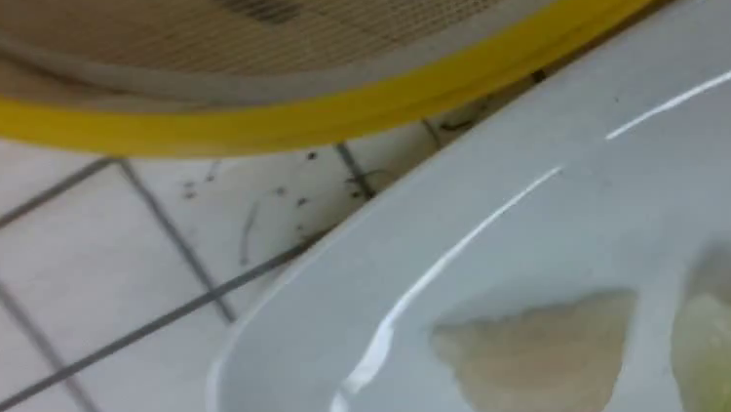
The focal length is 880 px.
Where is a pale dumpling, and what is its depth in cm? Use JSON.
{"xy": [535, 361], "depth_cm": 20.2}
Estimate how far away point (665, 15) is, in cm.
16.2
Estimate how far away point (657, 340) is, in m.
0.20
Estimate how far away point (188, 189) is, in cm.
20.2
